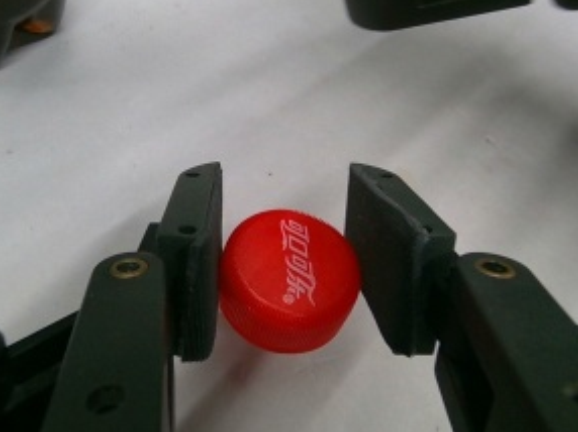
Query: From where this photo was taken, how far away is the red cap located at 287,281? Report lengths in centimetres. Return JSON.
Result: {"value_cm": 8.6}
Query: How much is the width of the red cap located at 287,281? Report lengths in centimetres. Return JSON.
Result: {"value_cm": 2.8}
